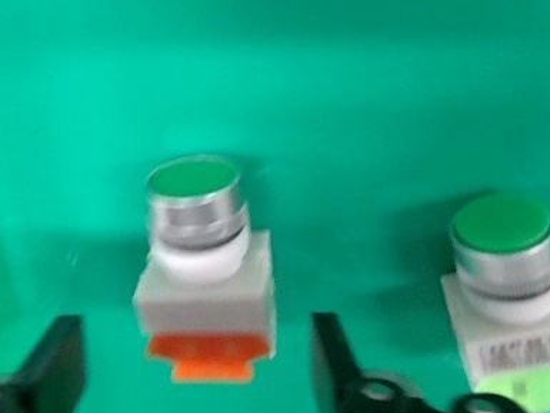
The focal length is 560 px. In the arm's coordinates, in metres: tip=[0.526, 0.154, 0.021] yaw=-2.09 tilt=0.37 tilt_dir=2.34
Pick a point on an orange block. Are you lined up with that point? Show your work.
Orange block: at (203, 283)
Going straight down, the gripper lands at: (198, 361)
Gap right in the picture: about 0.002 m
Gap up in the picture: about 0.027 m
Picture right, in the arm's axes = (cos(yaw), sin(yaw)) = (cos(-2.09), sin(-2.09)) = (-0.496, -0.868)
Picture up, in the arm's axes = (-sin(yaw), cos(yaw)) = (0.868, -0.496)
Move = gap right * picture right + gap up * picture up = 0.002 * (-0.496, -0.868) + 0.027 * (0.868, -0.496) = (0.022, -0.015) m
Target = tip + move = (0.526, 0.154) + (0.022, -0.015) = (0.548, 0.139) m
Length of the move = sqrt(0.022^2 + (-0.015)^2) = 0.027 m
Lined up (within 0.02 m)? 0.027 >= 0.02, so no
